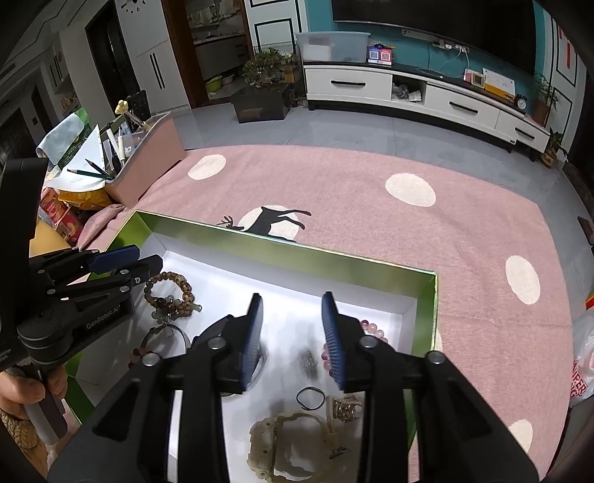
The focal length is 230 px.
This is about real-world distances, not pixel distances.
Measured point to point, the spot at pixel (225, 230) and the spot at pixel (407, 286) are 135 mm apart.
The spot at pixel (190, 371) sits 60 mm from the camera.
The spot at pixel (154, 103) and the spot at pixel (190, 371) sit about 3233 mm from each other.
Of the spot at pixel (155, 86) and the spot at pixel (225, 389), the more distant from the viewpoint is the spot at pixel (155, 86).
The z-distance from the camera to the spot at pixel (407, 286) is 140 mm.
The 3D distance between the spot at pixel (225, 389) and the spot at pixel (380, 164) comes to 334 mm.
